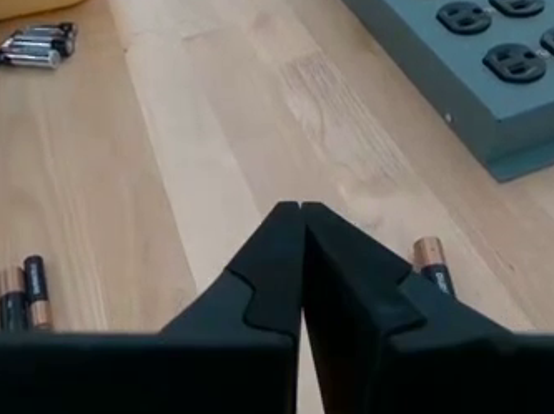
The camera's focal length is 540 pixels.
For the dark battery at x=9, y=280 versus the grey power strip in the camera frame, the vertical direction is down.
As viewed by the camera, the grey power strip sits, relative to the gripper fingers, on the right.
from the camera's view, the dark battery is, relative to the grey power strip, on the left.
